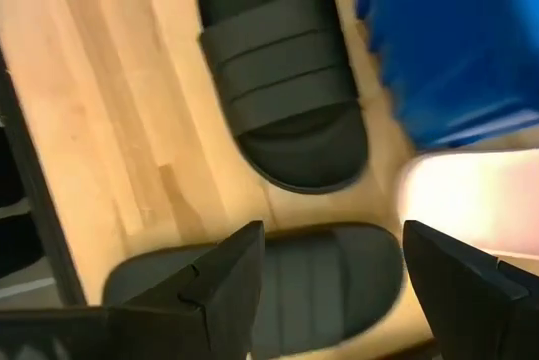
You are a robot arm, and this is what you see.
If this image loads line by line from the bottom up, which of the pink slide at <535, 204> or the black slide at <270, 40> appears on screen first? the pink slide
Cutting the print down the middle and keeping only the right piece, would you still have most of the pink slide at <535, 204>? yes
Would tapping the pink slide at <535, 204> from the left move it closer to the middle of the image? no
